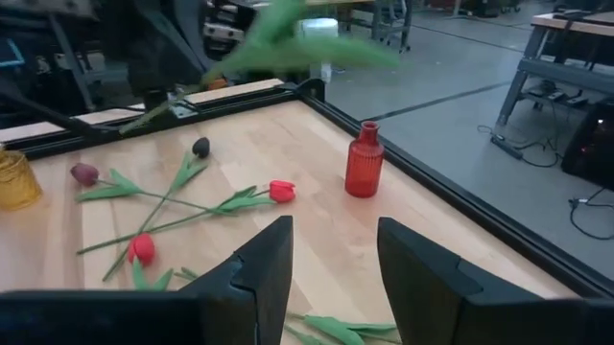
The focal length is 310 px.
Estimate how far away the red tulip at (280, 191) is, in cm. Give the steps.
Actual size: about 4.0 cm
Opposite edges: (270, 191), (294, 191)
Size in the image = 294 - 270 = 24 px
Distance from the camera = focal length * actual size / size in the image = 310 * 4.0 / 24 = 51.7 cm
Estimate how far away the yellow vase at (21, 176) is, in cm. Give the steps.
Actual size: about 8.9 cm
Opposite edges: (21, 153), (21, 207)
Size in the image = 207 - 153 = 54 px
Distance from the camera = focal length * actual size / size in the image = 310 * 8.9 / 54 = 51.1 cm
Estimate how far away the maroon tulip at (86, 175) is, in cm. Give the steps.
Actual size: about 4.4 cm
Opposite edges: (76, 165), (95, 183)
Size in the image = sqrt((95 - 76)^2 + (183 - 165)^2) = 26 px
Distance from the camera = focal length * actual size / size in the image = 310 * 4.4 / 26 = 52.5 cm
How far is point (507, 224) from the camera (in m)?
0.470
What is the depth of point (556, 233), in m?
1.629
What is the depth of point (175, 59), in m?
0.206
